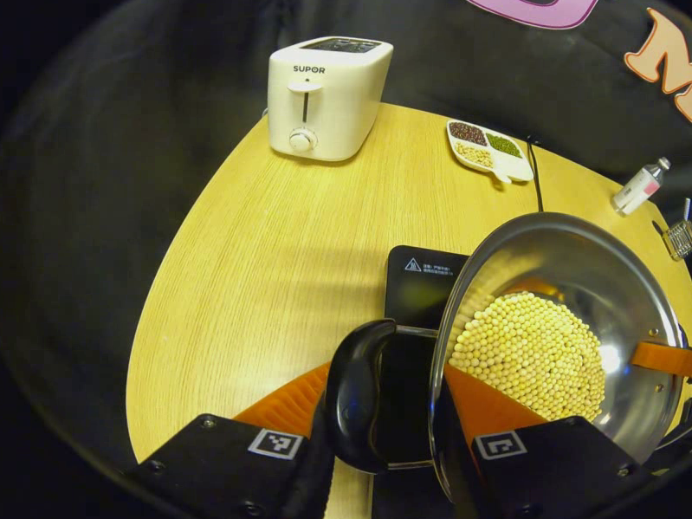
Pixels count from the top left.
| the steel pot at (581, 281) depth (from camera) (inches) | 6.7 |
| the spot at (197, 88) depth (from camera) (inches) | 13.6 |
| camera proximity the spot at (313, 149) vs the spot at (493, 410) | spot at (493, 410) |
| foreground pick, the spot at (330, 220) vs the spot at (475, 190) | spot at (330, 220) |
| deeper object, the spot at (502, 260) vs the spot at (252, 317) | spot at (252, 317) |
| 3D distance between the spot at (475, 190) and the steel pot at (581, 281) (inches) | 9.0 |
